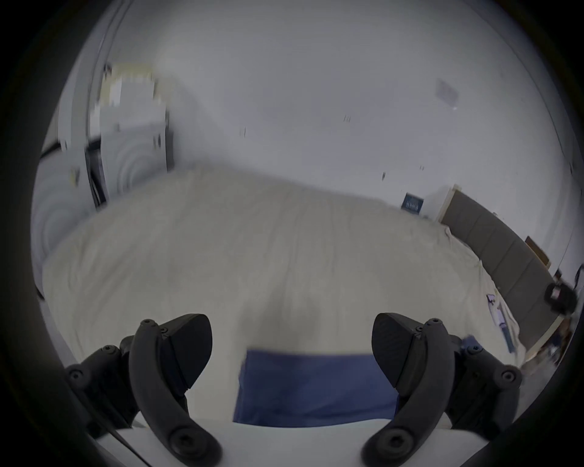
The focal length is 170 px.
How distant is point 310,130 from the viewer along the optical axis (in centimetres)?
93.1

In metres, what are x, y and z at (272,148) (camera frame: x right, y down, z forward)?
(-0.128, -0.551, 1.022)

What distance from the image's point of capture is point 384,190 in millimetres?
1064

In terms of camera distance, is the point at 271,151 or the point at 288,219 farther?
the point at 271,151

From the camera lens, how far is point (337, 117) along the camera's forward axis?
2.838 feet

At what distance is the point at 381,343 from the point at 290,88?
3.894ft

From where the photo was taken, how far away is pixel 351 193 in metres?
1.109

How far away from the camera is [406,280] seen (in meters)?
0.456

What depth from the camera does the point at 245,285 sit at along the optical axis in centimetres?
36.4

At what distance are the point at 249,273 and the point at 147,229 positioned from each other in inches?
15.29

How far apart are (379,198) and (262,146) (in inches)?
34.50

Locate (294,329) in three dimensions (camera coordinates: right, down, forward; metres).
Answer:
(0.005, 0.183, 0.300)

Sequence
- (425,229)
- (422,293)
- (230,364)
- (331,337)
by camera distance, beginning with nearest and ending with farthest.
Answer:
(230,364) < (331,337) < (422,293) < (425,229)

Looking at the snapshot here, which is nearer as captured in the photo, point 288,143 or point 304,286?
point 304,286

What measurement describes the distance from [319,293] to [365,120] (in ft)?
3.376

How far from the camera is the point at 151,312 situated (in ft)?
0.817

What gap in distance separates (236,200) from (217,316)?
503 millimetres

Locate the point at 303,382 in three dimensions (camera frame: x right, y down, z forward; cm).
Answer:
(1.8, 24.7, 21.7)

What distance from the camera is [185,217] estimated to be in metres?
0.518

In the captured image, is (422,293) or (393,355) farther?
(422,293)

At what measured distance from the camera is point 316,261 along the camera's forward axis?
18.29 inches

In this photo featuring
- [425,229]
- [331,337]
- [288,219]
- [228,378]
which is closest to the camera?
[228,378]

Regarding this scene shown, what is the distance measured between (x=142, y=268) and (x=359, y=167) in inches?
46.61
